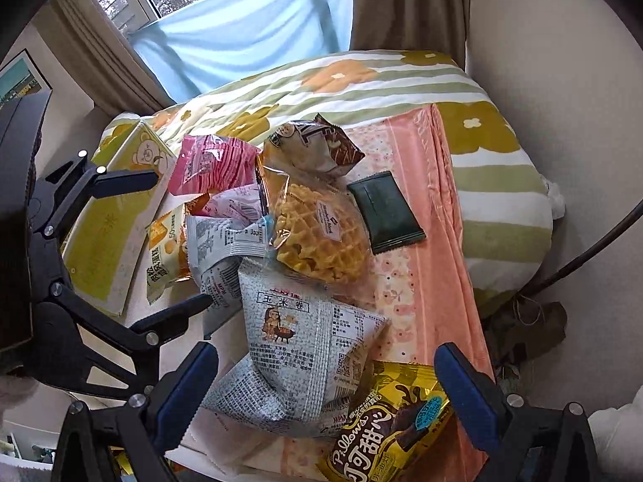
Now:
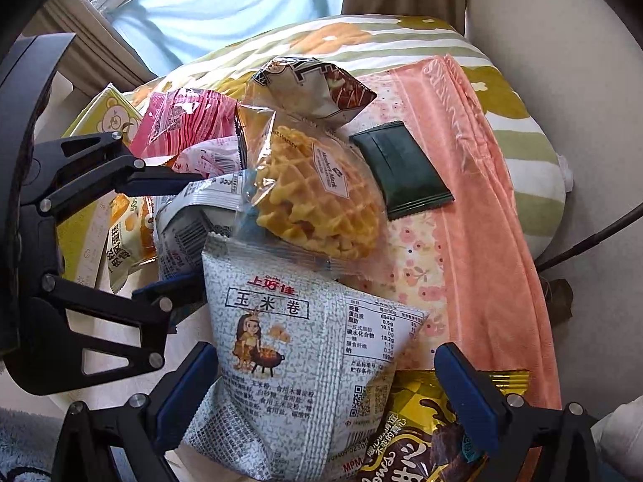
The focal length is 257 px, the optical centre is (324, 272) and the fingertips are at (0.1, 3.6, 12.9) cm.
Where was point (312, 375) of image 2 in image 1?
[312, 345]
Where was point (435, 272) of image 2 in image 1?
[406, 294]
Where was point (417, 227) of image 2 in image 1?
[395, 259]
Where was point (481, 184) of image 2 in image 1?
[439, 227]
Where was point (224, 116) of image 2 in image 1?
[246, 161]
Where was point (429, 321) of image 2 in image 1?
[401, 330]
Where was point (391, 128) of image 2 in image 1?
[380, 177]
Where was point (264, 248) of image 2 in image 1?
[281, 273]
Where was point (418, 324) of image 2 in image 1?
[381, 324]
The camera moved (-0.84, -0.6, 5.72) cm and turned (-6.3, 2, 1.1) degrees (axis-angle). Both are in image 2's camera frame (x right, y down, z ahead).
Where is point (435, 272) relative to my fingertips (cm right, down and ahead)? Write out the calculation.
Same point in image 1: (406, 294)
Lens distortion: too large to triangulate
Depth ~ 15.4 cm
Right of the camera ~ 7.0 cm
Down from the camera ~ 0.0 cm
From the fingertips = (right, down, depth) - fingertips = (7.0, 0.0, 15.4) - (0.1, 3.6, 12.9) = (6.9, -3.6, 2.5) cm
Is that point where the fingertips would close? no
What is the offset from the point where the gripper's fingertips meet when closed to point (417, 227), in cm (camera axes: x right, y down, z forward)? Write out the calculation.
Same point in image 1: (395, 259)
Lens distortion: too large to triangulate
Depth ~ 16.6 cm
Right of the camera ~ 6.4 cm
Down from the camera ~ -3.1 cm
From the fingertips = (right, down, depth) - fingertips = (6.4, -3.1, 16.6) - (0.1, 3.6, 12.9) = (6.3, -6.7, 3.7) cm
Is that point where the fingertips would close? no
